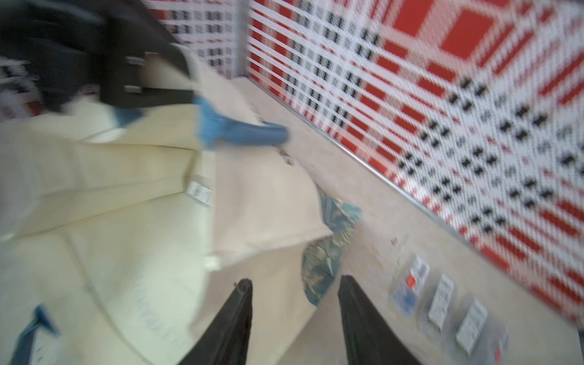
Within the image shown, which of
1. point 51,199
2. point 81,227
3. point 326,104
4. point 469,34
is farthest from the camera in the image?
point 326,104

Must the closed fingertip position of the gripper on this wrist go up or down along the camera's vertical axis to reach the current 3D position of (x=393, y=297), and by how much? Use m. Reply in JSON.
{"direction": "down", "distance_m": 0.158}

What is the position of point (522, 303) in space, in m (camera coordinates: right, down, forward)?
(0.538, 0.270, 0.478)

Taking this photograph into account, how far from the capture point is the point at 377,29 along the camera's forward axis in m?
0.502

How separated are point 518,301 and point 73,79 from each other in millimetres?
819

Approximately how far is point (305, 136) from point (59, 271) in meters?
0.634

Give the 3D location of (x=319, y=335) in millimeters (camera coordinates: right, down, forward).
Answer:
(43, 232, 326)

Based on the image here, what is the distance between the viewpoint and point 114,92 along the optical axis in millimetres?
156

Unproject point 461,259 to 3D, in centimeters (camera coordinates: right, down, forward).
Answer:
(42.7, 18.8, 51.6)

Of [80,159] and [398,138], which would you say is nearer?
[80,159]

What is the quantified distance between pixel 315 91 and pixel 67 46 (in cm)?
63.9

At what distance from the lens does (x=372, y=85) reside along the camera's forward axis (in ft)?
1.851

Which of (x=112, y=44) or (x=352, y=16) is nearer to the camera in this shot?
(x=112, y=44)

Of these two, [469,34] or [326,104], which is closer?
[469,34]

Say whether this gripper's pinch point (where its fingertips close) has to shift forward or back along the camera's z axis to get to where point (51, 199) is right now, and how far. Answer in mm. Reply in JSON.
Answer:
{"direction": "forward", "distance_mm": 102}

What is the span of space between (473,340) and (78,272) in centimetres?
60.8

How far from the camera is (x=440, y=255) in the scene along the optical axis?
1.657 ft

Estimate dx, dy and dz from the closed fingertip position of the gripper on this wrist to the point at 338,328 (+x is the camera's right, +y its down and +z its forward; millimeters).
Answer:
(75, 179, 244)

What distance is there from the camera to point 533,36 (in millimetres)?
354

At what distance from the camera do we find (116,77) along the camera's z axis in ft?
0.496

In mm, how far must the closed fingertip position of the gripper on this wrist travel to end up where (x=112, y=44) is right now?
190

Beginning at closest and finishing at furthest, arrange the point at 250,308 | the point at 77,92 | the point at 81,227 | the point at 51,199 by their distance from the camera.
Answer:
1. the point at 250,308
2. the point at 77,92
3. the point at 51,199
4. the point at 81,227

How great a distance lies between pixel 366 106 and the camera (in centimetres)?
59.9

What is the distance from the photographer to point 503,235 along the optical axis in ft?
1.611

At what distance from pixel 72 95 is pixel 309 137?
63.1cm

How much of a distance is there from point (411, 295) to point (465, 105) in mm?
397

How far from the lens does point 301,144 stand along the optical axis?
26.97 inches
